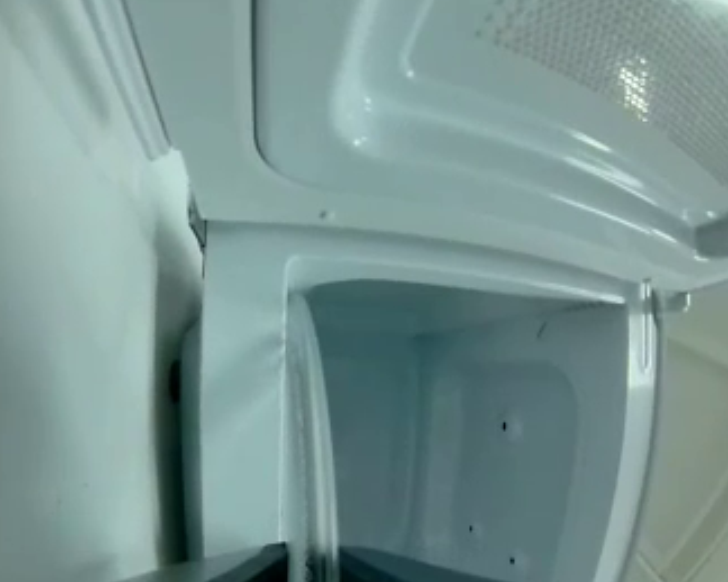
What's the depth of the spot at pixel (351, 520) in this frame?
A) 17 cm
B) 62 cm
C) 32 cm
D) 9 cm
C

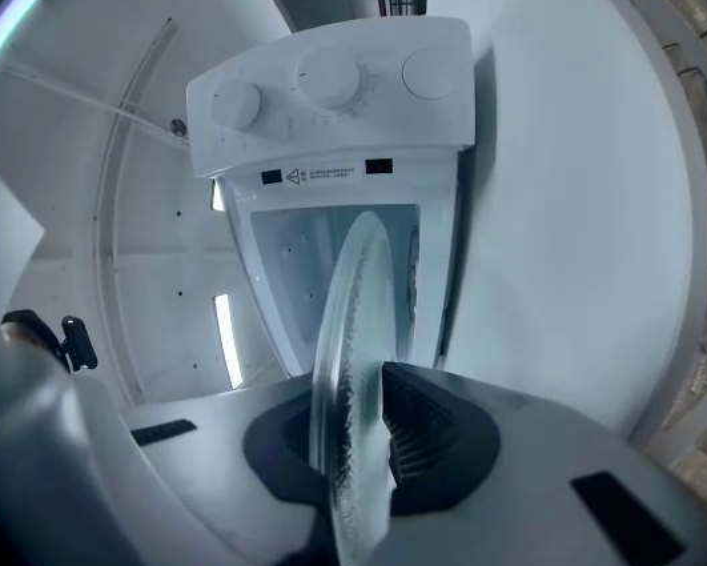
What's the depth of the spot at pixel (252, 148) in this frame?
A) 13 cm
B) 50 cm
C) 99 cm
D) 25 cm
A

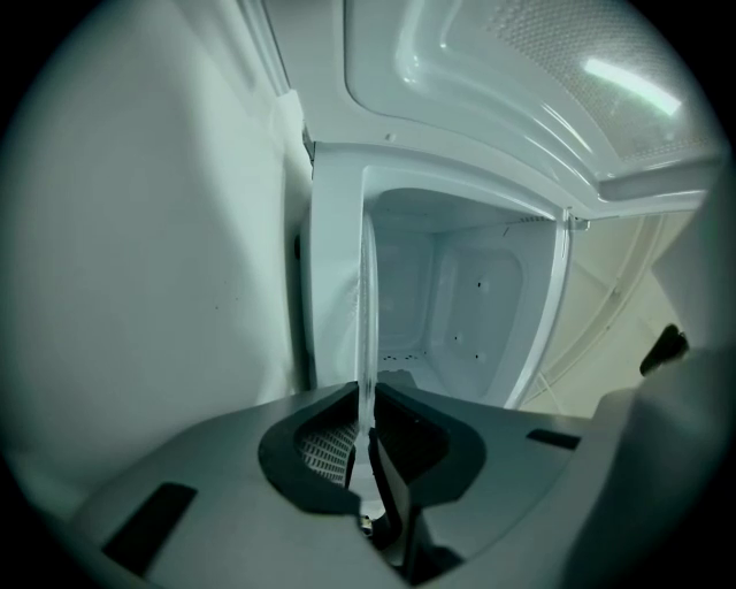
What's the depth of the spot at pixel (390, 365) in this frame?
A) 36 cm
B) 13 cm
C) 7 cm
D) 21 cm
A

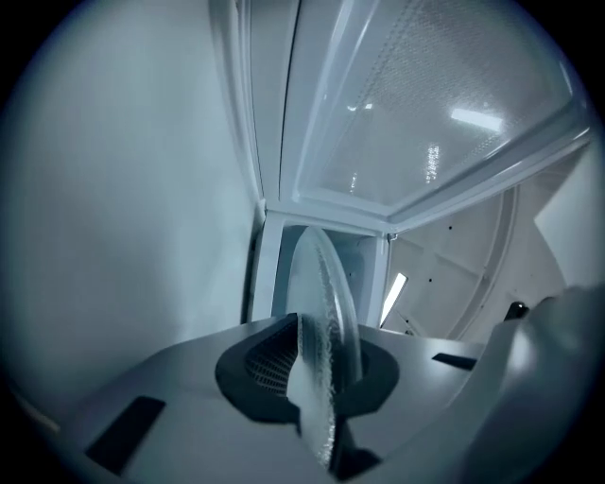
What's the depth of the spot at pixel (381, 250) in this frame?
A) 24 cm
B) 45 cm
C) 7 cm
D) 13 cm
A

